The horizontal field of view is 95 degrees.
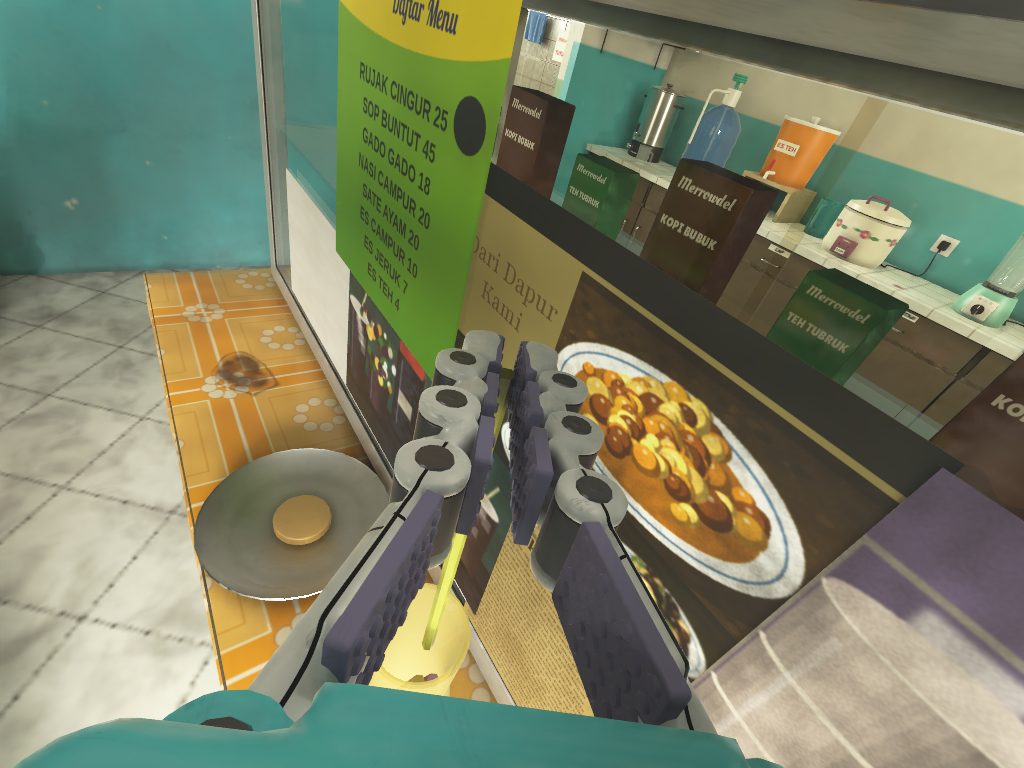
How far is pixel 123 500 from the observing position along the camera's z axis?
1300mm

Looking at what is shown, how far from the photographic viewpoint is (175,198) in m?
2.07

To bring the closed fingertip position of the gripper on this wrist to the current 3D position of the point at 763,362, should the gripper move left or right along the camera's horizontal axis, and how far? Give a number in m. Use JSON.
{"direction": "right", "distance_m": 0.098}

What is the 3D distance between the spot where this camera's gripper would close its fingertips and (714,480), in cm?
11.4

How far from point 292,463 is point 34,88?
6.938 feet

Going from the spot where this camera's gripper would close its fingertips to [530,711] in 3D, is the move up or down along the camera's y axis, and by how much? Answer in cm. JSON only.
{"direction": "down", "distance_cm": 3.1}

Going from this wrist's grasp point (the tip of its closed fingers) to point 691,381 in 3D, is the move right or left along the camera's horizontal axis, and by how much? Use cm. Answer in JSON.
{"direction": "right", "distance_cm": 8.1}

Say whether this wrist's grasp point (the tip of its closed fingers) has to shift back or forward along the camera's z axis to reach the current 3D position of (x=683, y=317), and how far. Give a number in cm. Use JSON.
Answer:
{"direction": "forward", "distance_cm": 5.3}

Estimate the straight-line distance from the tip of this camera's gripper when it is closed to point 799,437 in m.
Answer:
0.11

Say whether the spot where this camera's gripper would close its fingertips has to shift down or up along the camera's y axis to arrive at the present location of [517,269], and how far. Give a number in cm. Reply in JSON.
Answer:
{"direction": "up", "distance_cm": 7.3}

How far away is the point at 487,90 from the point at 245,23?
2260mm

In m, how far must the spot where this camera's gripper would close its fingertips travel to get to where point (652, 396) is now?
0.10

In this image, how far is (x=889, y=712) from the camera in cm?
16.4

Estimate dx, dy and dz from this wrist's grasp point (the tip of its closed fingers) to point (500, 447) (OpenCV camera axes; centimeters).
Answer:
(-0.6, 4.5, 19.6)

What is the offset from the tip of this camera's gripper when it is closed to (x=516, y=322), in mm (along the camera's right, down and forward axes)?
(5, -41, 151)

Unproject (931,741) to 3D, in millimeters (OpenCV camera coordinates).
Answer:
(140, 119, 155)

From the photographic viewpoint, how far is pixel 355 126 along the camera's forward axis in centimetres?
44.9

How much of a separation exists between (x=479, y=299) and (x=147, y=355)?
6.424ft

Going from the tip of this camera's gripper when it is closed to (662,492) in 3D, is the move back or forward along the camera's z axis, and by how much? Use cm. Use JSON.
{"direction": "forward", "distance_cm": 8.0}

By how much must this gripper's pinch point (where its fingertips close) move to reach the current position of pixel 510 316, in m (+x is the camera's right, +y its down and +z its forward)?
(0.001, -0.046, 0.155)
